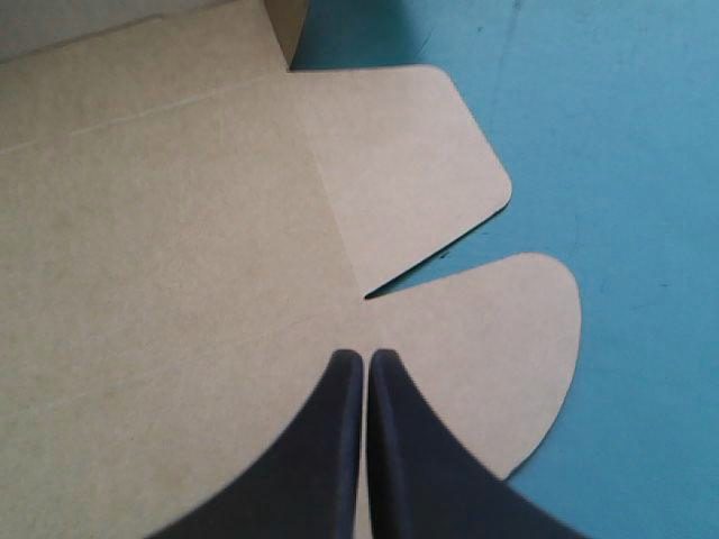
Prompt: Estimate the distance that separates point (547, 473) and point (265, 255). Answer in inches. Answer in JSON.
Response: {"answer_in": 6.5}

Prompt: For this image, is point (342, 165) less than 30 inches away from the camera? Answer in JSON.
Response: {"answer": true}

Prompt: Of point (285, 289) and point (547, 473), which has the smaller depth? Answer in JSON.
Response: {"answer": "point (547, 473)"}

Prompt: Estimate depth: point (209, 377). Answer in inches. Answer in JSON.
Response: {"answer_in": 10.0}

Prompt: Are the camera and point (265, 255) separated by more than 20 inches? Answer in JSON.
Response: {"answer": false}

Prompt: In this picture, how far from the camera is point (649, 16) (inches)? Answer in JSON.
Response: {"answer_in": 14.2}

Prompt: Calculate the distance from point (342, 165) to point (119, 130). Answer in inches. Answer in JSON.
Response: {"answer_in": 5.6}

